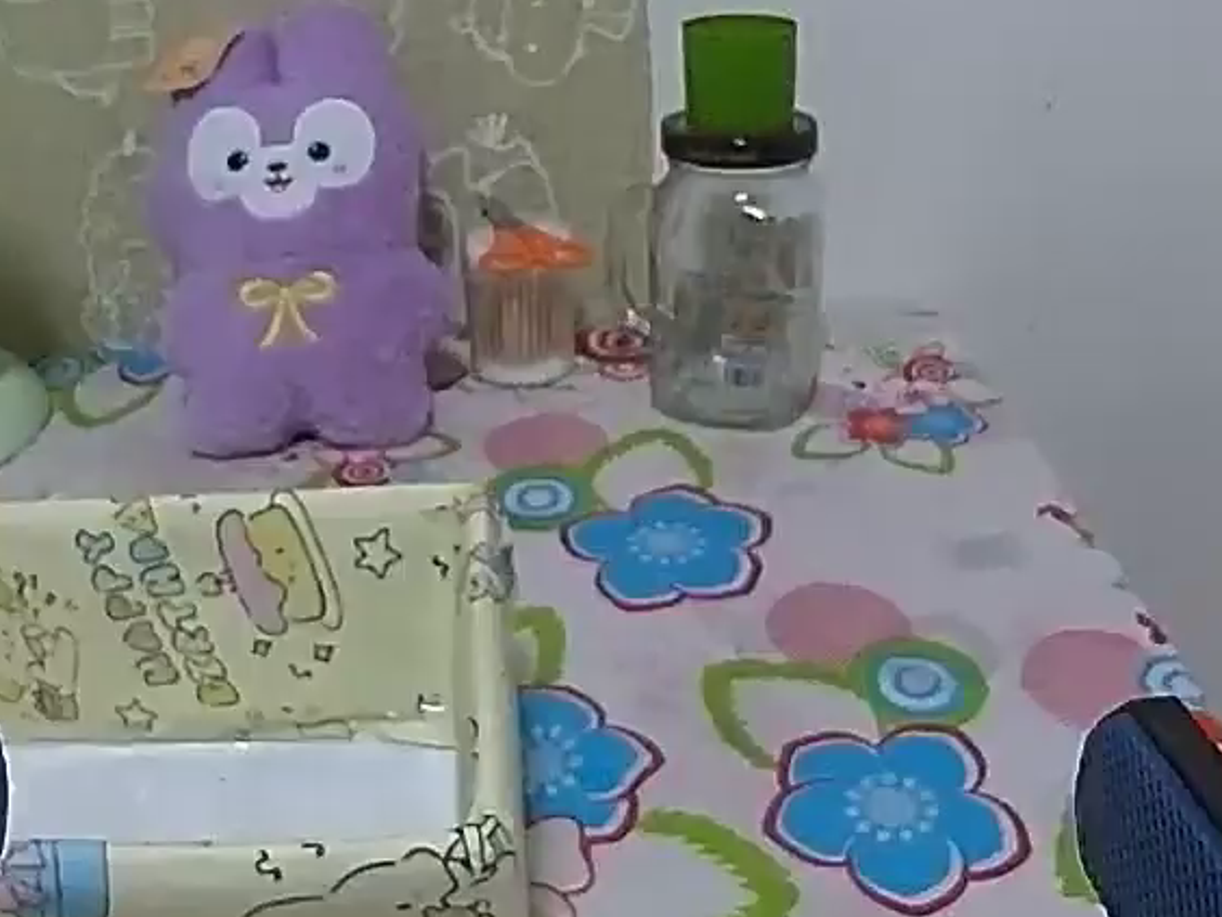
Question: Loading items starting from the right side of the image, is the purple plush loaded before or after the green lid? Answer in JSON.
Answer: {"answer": "after"}

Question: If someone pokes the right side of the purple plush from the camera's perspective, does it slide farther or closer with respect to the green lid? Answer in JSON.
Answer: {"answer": "farther"}

